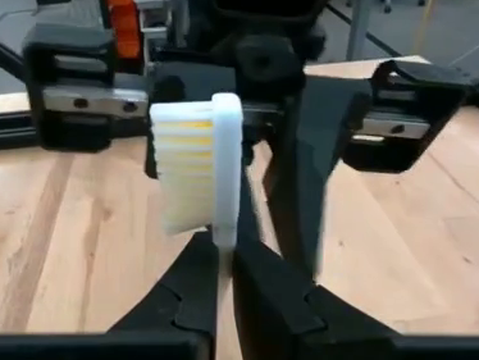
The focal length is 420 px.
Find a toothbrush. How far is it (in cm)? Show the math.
Position in the image: (195, 126)
Endpoints: (165, 201), (239, 192)
Size in pixels = sqrt((239 - 165)^2 + (201 - 192)^2) = 75 px
True size ≈ 1.6 cm
Depth = focal length * true size / size in pixels = 420 * 1.6 / 75 = 9.0 cm
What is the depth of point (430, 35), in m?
2.97
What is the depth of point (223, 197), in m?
0.09
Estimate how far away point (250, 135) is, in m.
0.19
